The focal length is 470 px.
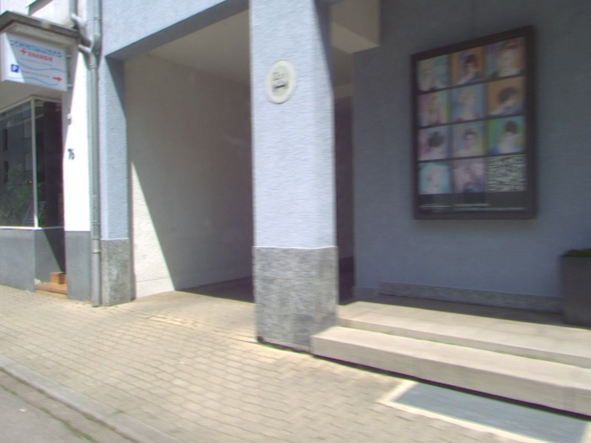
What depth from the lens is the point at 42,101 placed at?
348 inches

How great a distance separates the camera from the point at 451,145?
531cm

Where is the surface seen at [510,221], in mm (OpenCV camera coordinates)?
(2269, 3, 5061)

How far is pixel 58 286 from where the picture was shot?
8.01 metres

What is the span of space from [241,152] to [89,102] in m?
3.33

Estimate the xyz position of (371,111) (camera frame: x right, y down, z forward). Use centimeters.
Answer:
(97, -136, 606)

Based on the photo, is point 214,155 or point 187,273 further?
point 214,155

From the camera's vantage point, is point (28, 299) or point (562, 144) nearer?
point (562, 144)

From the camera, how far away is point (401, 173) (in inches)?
230

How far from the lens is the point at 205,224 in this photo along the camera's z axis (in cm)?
896

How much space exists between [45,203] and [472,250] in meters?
7.69

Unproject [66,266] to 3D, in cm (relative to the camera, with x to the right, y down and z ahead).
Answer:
(-437, 81, 883)

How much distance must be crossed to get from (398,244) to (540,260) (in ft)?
5.16

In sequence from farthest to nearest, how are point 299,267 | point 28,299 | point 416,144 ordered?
point 28,299, point 416,144, point 299,267

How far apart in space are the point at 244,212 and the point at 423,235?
4.98 meters

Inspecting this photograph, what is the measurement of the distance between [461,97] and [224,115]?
529 centimetres

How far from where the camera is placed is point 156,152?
7.96 metres

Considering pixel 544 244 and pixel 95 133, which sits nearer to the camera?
pixel 544 244

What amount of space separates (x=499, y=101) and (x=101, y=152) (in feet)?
17.9

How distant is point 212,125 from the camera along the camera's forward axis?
9.06m

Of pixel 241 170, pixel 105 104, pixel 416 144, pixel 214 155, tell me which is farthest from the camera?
pixel 241 170

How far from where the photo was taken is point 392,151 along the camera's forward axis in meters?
5.89

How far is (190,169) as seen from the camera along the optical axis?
864 centimetres
